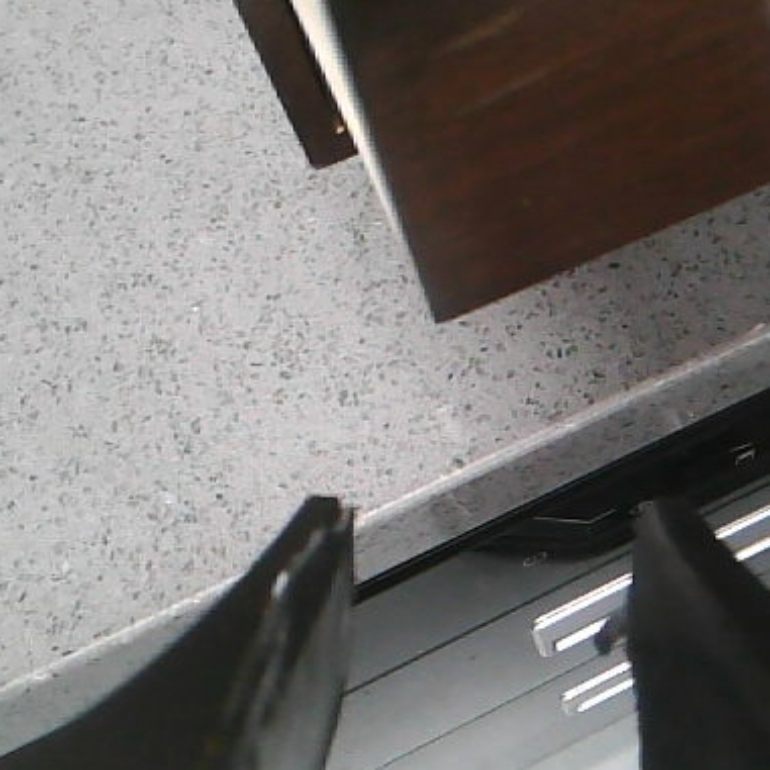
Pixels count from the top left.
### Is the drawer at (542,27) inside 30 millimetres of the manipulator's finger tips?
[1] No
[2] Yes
1

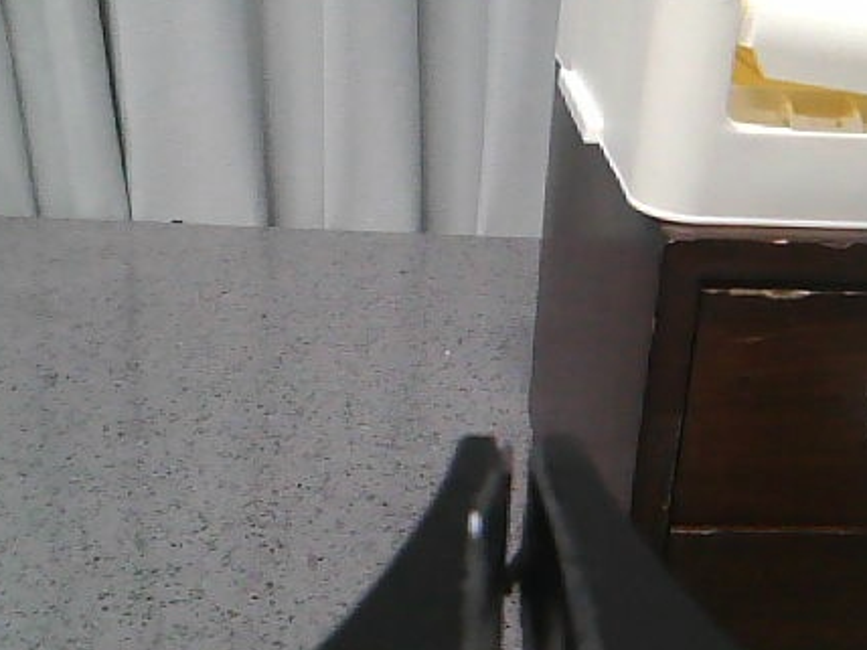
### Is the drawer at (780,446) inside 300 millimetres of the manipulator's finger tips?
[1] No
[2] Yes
2

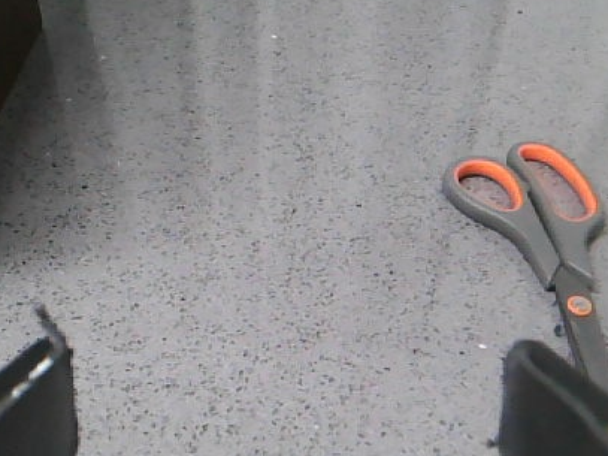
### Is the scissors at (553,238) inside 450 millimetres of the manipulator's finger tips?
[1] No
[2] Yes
2

